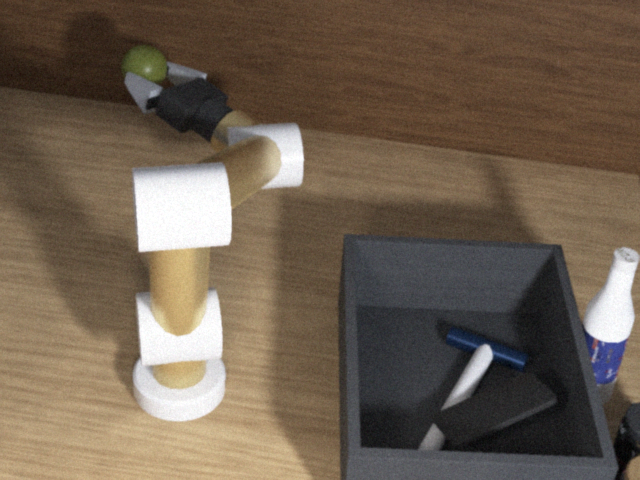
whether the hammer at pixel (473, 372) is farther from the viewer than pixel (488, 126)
nope

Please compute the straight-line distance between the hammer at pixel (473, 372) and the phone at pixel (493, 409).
0.09 m

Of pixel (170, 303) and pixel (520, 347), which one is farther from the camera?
pixel (520, 347)

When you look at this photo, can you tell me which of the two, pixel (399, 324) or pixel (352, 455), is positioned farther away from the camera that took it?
pixel (399, 324)

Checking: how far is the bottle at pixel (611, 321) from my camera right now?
1.46 m

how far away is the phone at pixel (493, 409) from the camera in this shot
1.45 m

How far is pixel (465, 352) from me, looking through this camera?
1.61 m

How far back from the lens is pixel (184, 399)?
1.46 m

